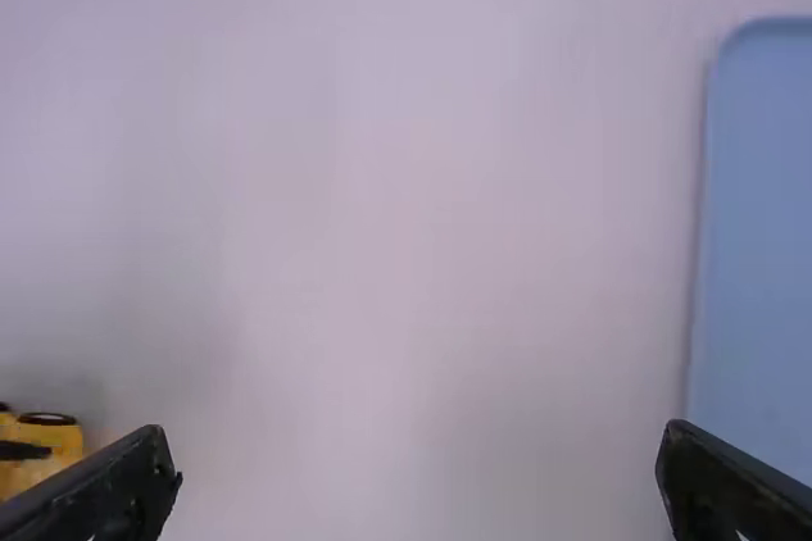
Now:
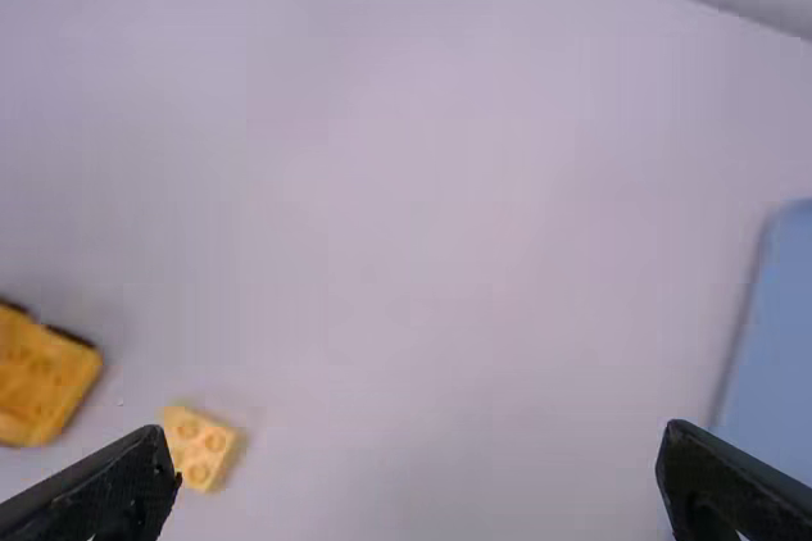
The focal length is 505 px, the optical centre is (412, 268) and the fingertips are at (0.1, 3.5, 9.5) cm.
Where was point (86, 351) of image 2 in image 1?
[65, 428]
